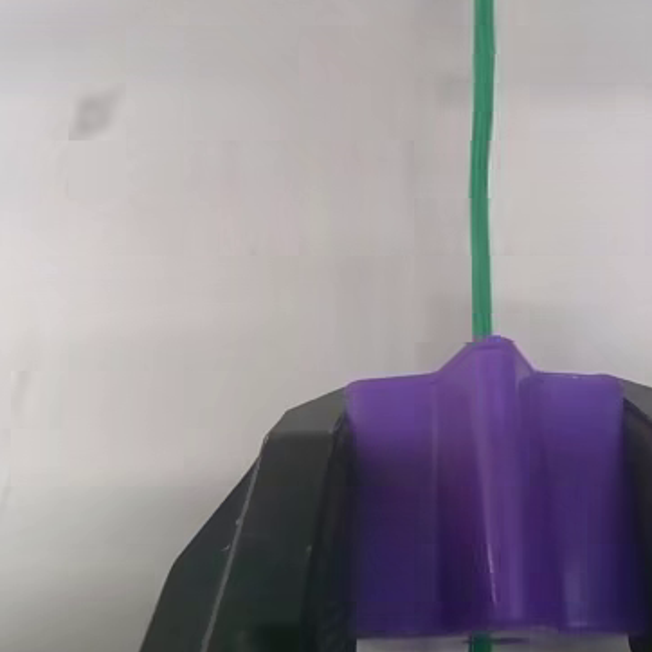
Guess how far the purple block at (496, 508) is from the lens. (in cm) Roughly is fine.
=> 7 cm
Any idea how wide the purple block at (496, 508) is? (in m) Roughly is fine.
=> 0.03 m
